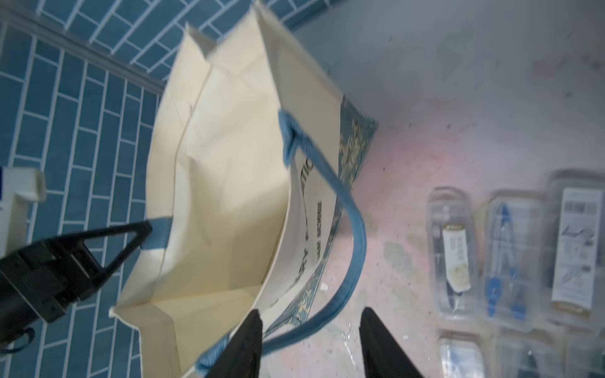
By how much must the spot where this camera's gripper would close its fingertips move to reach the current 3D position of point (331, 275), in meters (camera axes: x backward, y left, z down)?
(-0.254, -0.044, 0.074)

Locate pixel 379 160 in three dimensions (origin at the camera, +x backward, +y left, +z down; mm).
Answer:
(-331, -119, -49)

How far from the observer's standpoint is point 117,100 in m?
0.585

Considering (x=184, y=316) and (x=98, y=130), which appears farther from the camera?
(x=98, y=130)

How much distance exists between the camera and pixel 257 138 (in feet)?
0.939

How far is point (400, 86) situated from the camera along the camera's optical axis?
33.0 centimetres

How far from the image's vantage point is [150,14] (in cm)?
46.5

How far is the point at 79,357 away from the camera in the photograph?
19.63 inches

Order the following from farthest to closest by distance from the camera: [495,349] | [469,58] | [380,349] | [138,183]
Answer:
1. [138,183]
2. [469,58]
3. [495,349]
4. [380,349]

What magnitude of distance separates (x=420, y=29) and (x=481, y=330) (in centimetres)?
39.2

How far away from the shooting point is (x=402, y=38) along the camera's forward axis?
0.338 metres

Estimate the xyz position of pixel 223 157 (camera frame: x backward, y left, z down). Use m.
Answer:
(-0.292, 0.110, -0.047)

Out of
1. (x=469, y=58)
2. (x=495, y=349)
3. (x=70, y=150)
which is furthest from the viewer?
(x=70, y=150)

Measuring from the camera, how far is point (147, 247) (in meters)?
0.266

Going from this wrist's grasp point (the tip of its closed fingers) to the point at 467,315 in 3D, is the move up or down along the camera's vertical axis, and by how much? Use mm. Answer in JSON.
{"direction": "down", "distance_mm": 81}

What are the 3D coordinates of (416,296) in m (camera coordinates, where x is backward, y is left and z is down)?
(-0.283, -0.150, 0.127)

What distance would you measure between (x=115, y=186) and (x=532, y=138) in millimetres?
844

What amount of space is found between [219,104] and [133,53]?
544mm

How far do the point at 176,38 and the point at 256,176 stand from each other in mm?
461

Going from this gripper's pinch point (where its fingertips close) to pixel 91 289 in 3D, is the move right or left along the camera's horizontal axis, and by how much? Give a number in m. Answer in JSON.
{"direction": "left", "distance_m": 0.216}

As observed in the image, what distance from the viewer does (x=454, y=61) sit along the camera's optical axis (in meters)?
0.294

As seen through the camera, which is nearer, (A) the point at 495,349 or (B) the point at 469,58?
(A) the point at 495,349

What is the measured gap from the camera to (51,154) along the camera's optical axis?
0.483 meters

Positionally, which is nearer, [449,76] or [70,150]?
[449,76]

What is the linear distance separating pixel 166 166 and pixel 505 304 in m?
0.422

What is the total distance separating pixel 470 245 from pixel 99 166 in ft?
2.615

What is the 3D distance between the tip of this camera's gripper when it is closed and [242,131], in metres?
0.234
